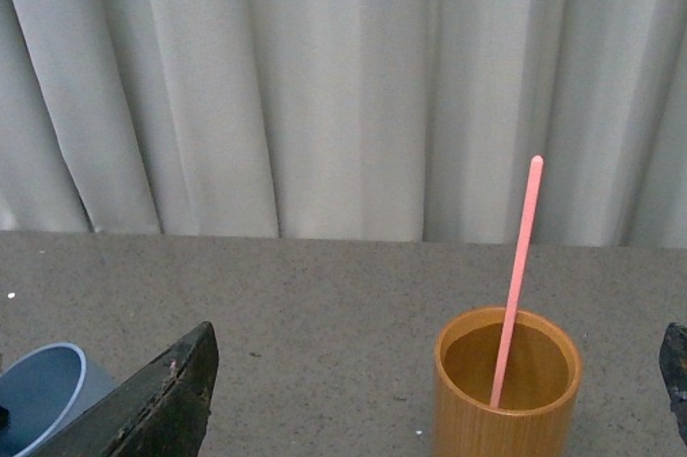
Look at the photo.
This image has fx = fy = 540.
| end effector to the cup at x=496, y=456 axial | 108 millimeters |
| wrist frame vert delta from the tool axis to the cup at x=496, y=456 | 185 millimeters down |
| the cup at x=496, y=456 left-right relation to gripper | Right |
